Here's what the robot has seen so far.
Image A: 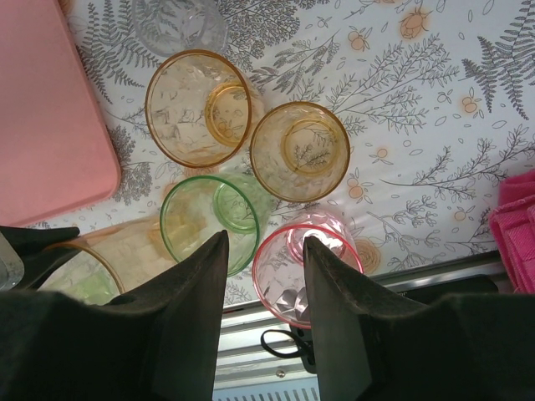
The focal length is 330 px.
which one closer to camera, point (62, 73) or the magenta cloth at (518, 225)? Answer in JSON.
{"answer": "magenta cloth at (518, 225)"}
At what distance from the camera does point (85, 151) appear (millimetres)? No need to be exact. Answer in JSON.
{"answer_mm": 367}
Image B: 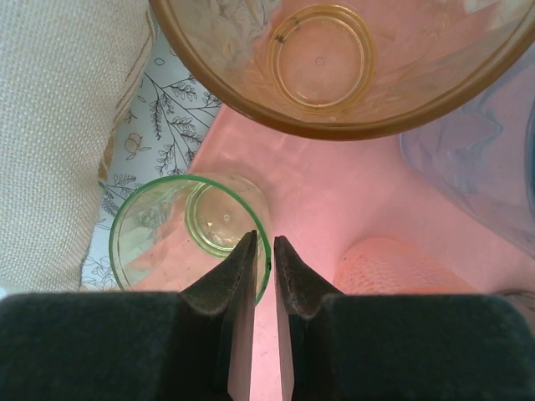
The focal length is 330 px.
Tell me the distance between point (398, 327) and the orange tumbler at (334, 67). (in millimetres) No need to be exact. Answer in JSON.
{"answer_mm": 185}
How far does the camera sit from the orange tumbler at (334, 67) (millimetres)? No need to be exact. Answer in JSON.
{"answer_mm": 192}
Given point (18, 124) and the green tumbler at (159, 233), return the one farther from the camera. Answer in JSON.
{"answer": "green tumbler at (159, 233)"}
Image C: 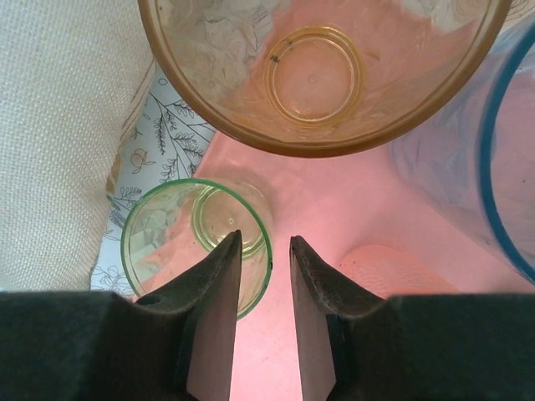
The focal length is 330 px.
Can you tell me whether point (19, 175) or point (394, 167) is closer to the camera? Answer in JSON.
{"answer": "point (19, 175)"}
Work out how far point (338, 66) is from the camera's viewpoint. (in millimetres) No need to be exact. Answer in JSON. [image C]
{"answer_mm": 201}
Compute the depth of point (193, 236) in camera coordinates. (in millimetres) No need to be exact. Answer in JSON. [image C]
{"answer_mm": 230}
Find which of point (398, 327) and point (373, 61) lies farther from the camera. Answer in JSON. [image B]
{"answer": "point (373, 61)"}
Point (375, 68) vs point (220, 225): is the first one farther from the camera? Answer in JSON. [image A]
{"answer": false}
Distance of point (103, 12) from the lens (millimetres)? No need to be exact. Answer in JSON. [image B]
{"answer_mm": 118}
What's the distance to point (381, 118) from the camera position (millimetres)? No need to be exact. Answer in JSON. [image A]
{"answer_mm": 292}
